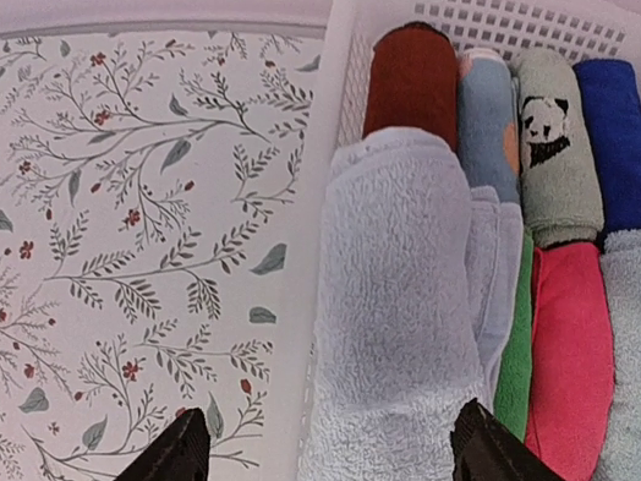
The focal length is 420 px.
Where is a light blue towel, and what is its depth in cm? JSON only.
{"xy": [399, 370], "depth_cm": 13.8}
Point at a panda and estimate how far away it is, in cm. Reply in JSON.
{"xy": [542, 114], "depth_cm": 24.4}
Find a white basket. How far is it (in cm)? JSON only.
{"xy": [504, 12], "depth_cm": 24.8}
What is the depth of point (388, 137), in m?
0.170
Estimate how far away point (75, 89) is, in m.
0.337
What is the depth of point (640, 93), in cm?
25.0
